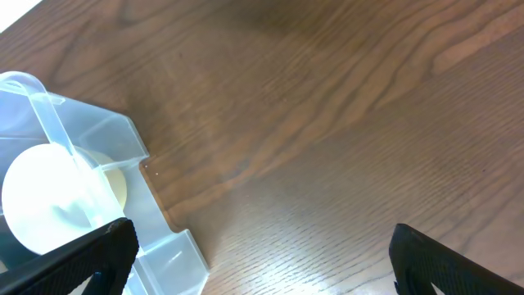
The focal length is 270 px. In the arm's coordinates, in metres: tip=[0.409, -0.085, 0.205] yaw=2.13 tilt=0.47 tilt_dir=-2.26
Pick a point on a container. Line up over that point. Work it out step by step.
Container: pixel (44, 119)
Going straight down, the gripper lands at: (289, 178)
Offset right in the image ~ -0.186 m
Offset up in the image ~ 0.057 m
Image right, in the arm's axes = (cos(yaw), sin(yaw)) = (cos(2.13), sin(2.13)) = (-0.531, 0.848)
Image up, in the arm's axes = (-sin(yaw), cos(yaw)) = (-0.848, -0.531)
Move = offset right * image right + offset up * image up = -0.186 * (-0.531, 0.848) + 0.057 * (-0.848, -0.531) = (0.050, -0.188) m
New position = tip + move = (0.409, -0.085) + (0.050, -0.188) = (0.459, -0.273) m
Distance to move = sqrt(0.050**2 + (-0.188)**2) = 0.195 m
Lined up already (within 0.02 m)? 0.195 >= 0.02, so no
